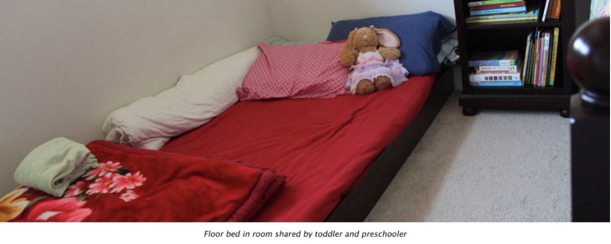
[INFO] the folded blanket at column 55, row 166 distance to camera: 7 ft
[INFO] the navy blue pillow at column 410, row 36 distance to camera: 9 ft
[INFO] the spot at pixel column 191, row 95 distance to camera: 9 ft
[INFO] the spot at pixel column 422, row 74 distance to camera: 9 ft
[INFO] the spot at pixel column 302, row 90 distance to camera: 9 ft
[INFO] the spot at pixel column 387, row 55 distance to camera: 9 ft
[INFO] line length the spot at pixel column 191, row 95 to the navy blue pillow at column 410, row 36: 4 ft
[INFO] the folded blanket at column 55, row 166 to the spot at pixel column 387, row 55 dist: 5 ft
